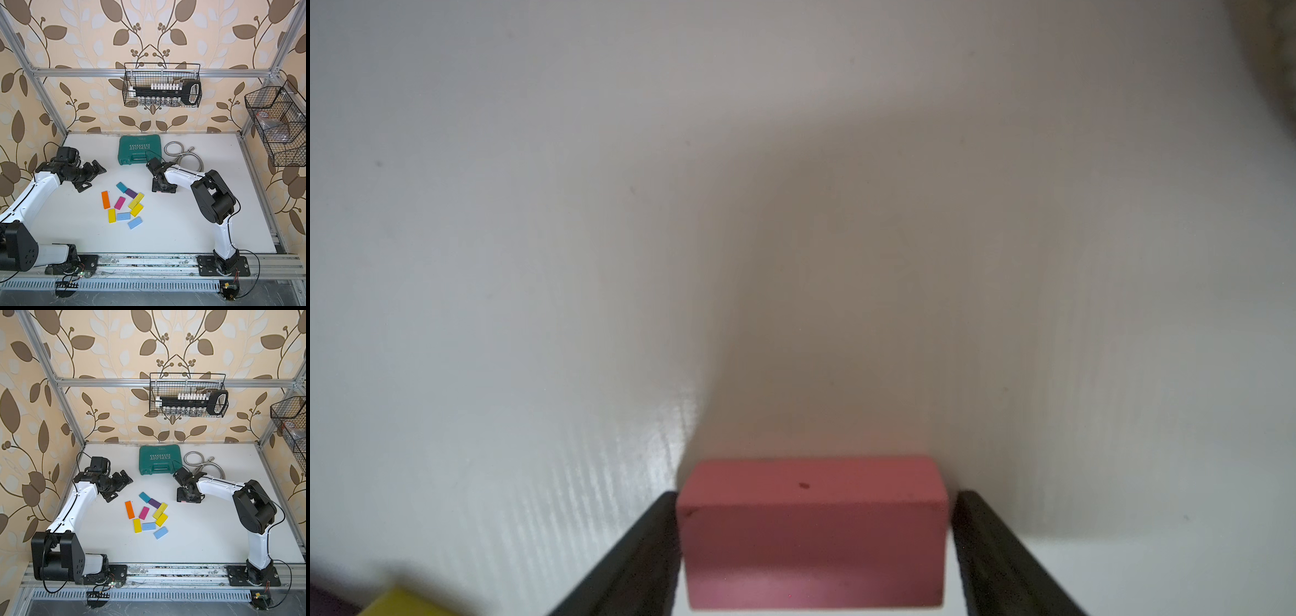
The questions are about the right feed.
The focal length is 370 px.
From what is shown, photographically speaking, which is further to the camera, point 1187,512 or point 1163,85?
point 1187,512

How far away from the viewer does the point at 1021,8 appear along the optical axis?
0.243ft

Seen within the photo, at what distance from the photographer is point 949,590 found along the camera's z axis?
102mm

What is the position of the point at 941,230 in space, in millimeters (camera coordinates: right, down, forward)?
(32, -17, 85)

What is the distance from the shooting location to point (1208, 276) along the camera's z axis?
0.085 metres

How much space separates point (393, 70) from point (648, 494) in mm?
106

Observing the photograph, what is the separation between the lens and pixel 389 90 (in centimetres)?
8.1

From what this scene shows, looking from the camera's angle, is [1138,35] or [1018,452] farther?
[1018,452]

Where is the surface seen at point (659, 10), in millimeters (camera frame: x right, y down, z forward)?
(-30, -57, 77)

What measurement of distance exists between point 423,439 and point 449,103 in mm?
77

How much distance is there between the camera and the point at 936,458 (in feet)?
0.315

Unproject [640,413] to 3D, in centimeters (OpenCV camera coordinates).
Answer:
(-4.2, 2.5, 9.6)

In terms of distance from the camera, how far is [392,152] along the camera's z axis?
83mm

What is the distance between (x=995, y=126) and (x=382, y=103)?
132 millimetres

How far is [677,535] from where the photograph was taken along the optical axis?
0.094m

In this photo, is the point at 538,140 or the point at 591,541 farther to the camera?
the point at 591,541

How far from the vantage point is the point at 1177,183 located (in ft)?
0.262

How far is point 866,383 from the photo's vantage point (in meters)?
0.093

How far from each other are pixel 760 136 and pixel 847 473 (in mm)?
75

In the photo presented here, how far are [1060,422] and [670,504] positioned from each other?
10.0cm

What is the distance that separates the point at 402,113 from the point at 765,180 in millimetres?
79
